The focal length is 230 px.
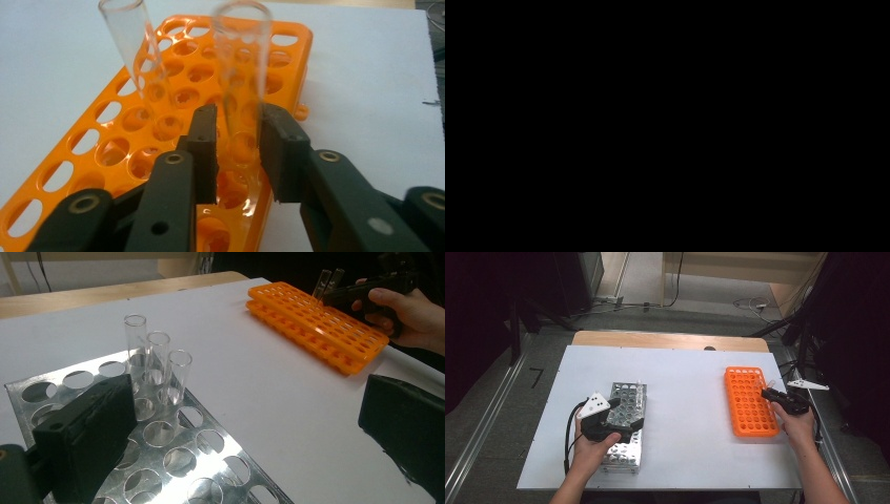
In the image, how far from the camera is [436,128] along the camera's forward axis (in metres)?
0.158

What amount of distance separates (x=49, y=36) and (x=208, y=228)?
1.161 ft

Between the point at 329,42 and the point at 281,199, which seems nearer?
the point at 281,199

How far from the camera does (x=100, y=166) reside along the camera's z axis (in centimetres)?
12.0

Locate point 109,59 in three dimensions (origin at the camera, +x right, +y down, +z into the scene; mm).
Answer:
(-127, -77, 258)

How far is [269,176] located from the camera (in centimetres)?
9.1

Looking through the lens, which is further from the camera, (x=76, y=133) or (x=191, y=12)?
(x=191, y=12)

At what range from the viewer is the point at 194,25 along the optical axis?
187 mm

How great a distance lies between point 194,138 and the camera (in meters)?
0.079

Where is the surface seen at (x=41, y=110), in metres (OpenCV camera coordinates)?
(-0.179, -0.016, 0.224)

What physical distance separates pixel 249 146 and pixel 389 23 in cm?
23.1

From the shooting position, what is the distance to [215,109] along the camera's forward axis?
0.102m

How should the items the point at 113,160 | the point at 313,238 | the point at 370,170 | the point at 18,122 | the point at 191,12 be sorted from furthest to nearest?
1. the point at 191,12
2. the point at 18,122
3. the point at 370,170
4. the point at 113,160
5. the point at 313,238

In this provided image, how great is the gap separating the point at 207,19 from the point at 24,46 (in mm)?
275

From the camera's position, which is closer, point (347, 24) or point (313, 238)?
point (313, 238)

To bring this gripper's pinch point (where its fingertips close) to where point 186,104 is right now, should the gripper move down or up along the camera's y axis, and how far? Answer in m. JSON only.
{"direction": "up", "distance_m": 0.022}

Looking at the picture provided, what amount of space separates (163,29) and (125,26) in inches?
4.65

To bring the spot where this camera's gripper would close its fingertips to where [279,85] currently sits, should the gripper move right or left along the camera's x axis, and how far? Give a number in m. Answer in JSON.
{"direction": "right", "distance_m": 0.025}

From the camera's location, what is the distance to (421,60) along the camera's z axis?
0.193 m

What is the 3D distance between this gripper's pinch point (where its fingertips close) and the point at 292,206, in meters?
0.061

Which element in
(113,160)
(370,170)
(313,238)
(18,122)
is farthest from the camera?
(18,122)

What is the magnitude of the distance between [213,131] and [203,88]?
6.4 cm

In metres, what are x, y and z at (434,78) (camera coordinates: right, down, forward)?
(0.171, -0.039, 0.181)

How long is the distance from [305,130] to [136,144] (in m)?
0.119

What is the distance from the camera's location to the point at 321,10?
0.254 meters

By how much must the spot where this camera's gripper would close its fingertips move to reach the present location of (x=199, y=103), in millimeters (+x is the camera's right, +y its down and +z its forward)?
(-23, -22, 23)

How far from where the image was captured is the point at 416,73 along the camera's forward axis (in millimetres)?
186
